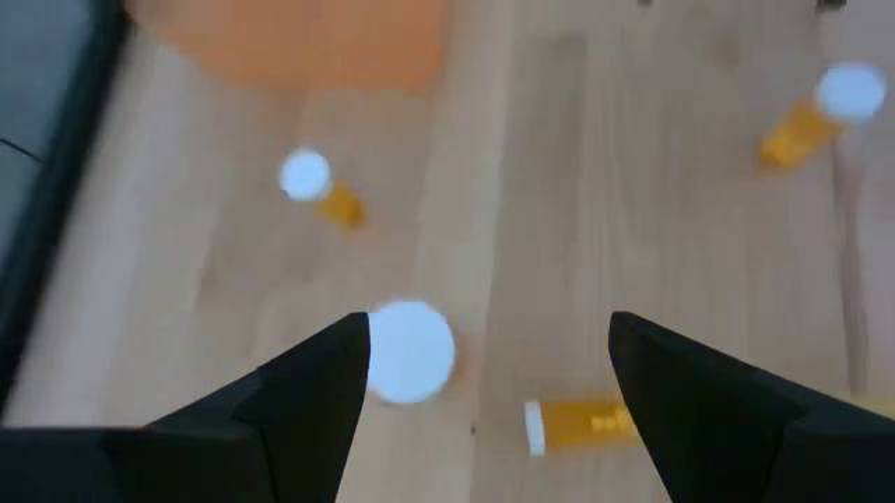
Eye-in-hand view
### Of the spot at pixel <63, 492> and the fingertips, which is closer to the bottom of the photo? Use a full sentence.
The spot at pixel <63, 492> is closer to the bottom edge than the fingertips.

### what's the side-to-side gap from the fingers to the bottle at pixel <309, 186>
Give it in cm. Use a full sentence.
The horizontal offset in the image from the tool tip to the bottle at pixel <309, 186> is 8.2 cm left.

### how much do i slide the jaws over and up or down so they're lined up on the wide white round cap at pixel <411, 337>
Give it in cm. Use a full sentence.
Getting the TCP in line with the wide white round cap at pixel <411, 337> takes 2.8 cm left and 4.5 cm down.

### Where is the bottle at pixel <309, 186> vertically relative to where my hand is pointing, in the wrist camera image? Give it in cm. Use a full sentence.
To line the gripper up with the bottle at pixel <309, 186> in its own frame, it must move 1.0 cm up.

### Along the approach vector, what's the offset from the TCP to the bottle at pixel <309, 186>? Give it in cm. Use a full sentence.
The along-axis distance from the fingertips to the bottle at pixel <309, 186> works out to 12.9 cm.

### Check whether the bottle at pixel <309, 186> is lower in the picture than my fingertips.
No.

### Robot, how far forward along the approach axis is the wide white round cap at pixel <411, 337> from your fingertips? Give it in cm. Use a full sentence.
Along the tool axis, the wide white round cap at pixel <411, 337> sits beyond the tool tip by 7.7 cm.

